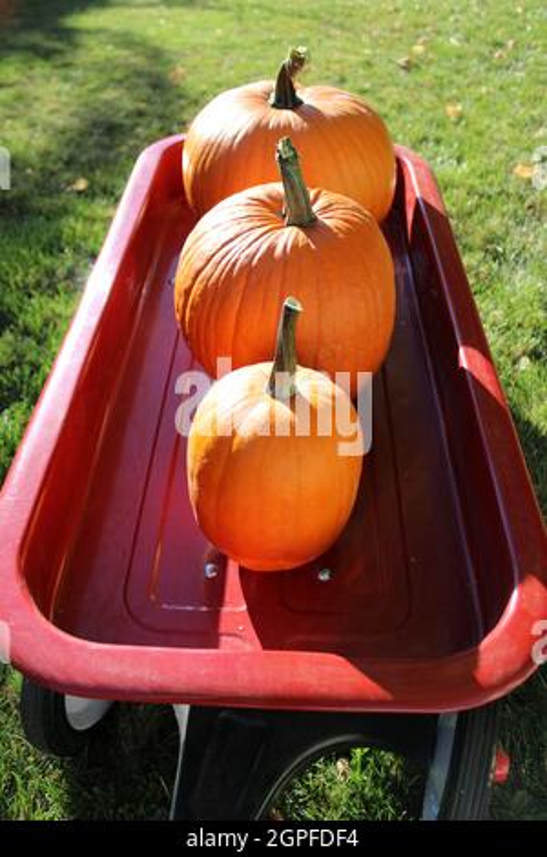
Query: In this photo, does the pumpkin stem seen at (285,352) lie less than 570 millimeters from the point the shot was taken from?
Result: no
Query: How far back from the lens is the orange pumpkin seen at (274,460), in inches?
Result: 47.3 inches
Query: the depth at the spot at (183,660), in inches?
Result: 44.5 inches
